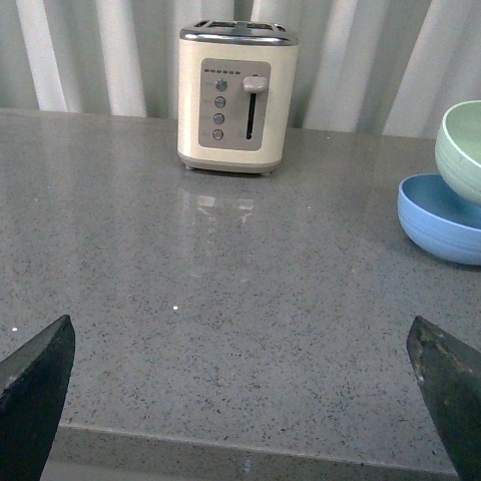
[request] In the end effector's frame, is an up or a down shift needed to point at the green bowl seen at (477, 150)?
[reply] down
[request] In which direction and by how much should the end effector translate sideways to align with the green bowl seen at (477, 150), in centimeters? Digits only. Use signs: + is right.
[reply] +28.8
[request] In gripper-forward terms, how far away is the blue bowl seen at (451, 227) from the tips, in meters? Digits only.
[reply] 0.243
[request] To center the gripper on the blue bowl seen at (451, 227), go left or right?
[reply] right
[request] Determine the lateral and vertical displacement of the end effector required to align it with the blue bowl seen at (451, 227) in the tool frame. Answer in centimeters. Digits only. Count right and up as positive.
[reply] [+22.0, -9.7]
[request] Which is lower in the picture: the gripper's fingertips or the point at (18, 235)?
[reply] the gripper's fingertips
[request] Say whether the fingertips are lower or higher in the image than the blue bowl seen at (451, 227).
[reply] lower
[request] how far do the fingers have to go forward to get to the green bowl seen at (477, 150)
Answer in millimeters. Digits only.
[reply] 339
